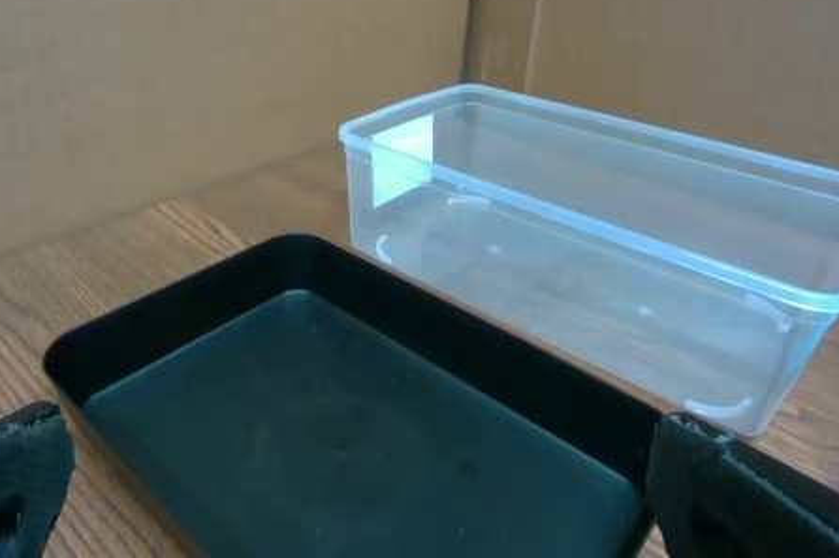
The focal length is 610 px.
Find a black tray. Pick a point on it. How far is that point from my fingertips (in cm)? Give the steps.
Where the fingertips would meet: at (357, 438), depth: about 9.5 cm
Black tray: at (354, 427), depth: about 32.4 cm
Ahead = object depth - fingertip depth = 32.4 - 9.5 = 22.9 cm
Right of the fingertips: about -0.4 cm
Down from the fingertips: about 7.5 cm
Straight-line distance = sqrt(ahead^2 + right^2 + down^2) = sqrt(22.9^2 + (-0.4)^2 + 7.5^2) = 24.1 cm
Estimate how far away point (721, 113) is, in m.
0.577
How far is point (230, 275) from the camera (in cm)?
39.0
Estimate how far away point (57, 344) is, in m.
0.317
